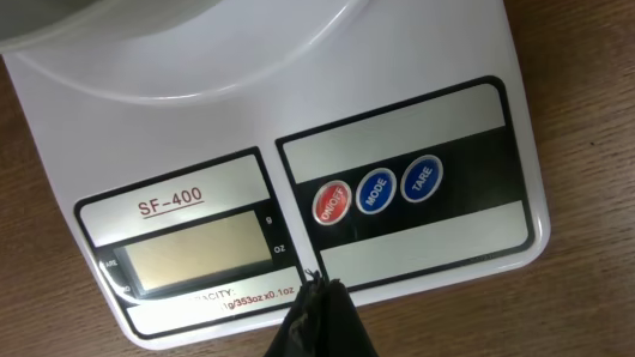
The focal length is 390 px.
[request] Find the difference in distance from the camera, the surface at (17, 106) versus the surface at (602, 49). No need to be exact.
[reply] 0.04 m
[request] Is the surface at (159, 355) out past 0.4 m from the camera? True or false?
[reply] false
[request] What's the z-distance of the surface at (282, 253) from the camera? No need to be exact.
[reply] 0.13 m
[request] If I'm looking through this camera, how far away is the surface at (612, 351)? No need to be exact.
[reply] 0.14 m
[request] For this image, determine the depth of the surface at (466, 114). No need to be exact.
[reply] 0.11 m
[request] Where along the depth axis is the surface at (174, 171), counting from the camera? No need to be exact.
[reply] 0.13 m
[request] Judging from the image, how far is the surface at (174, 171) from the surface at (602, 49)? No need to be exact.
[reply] 0.14 m
